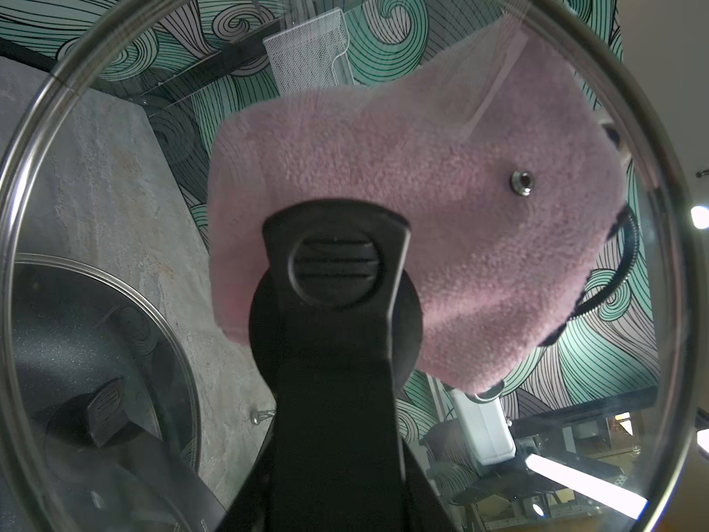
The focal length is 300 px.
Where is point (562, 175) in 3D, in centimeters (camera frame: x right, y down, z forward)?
(7.4, -3.0, 11.3)

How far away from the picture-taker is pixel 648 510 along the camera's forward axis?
0.124 meters

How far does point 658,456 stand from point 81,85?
279 millimetres

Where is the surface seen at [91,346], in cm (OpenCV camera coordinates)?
(-27.9, 8.0, 29.7)

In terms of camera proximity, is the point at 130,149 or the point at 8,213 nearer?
the point at 8,213

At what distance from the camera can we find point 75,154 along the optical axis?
415 millimetres

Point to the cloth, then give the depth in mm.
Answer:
(446, 229), 110 mm

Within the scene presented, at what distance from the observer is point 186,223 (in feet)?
2.020

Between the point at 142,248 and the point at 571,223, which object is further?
the point at 142,248

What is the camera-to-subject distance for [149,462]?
0.226 metres

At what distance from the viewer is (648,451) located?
13.2 cm

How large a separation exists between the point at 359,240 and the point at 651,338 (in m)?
1.006

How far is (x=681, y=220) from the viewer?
118mm

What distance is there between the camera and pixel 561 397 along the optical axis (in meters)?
0.806

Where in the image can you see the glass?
(101,184)

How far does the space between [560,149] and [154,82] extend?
76.8cm

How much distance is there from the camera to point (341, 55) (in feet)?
1.892

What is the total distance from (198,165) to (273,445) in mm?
745

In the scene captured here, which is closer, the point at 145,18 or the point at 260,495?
the point at 260,495
